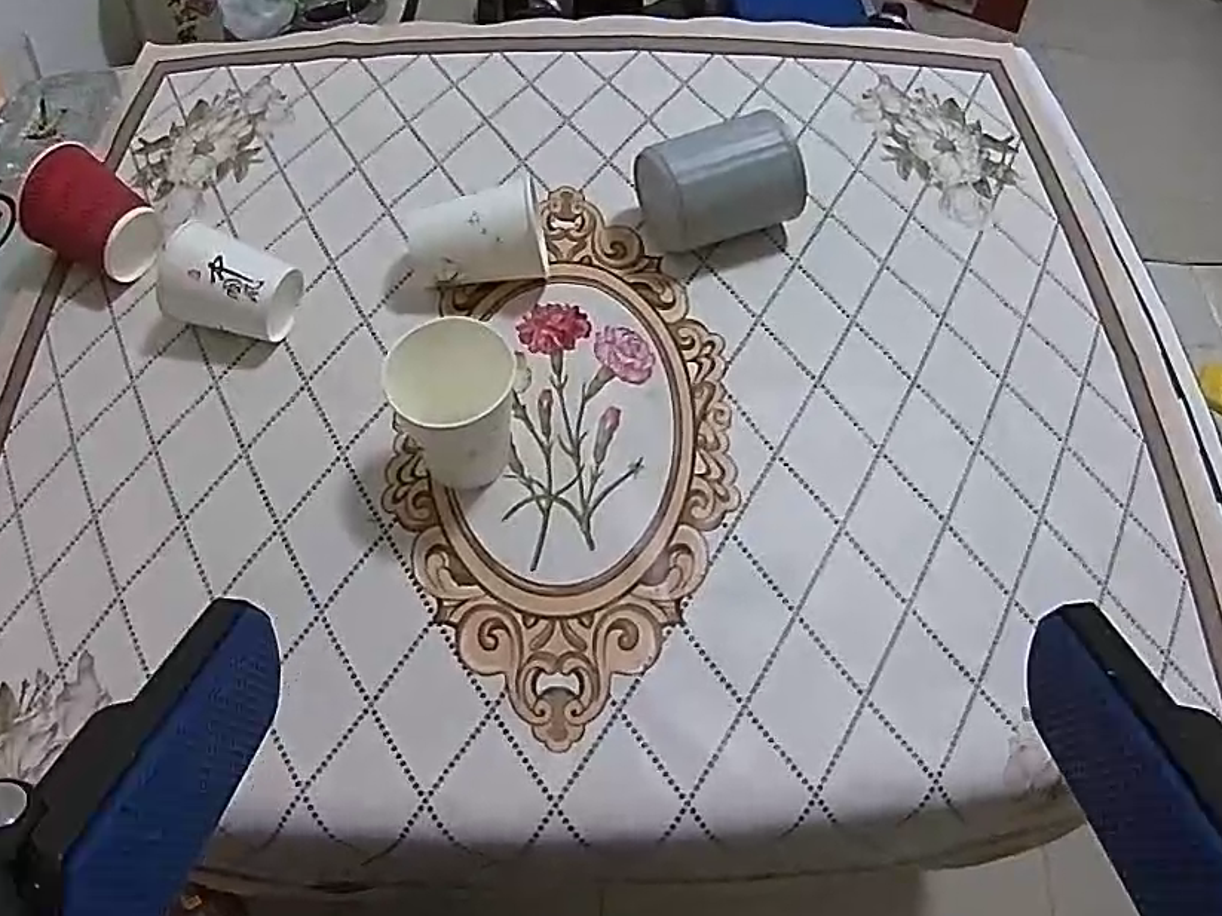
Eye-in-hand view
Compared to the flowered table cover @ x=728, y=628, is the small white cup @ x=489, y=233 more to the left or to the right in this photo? left
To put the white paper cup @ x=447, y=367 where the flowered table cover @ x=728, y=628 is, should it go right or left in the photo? right
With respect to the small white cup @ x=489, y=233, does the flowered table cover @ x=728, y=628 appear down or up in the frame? down
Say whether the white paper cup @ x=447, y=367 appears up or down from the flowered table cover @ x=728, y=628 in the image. up
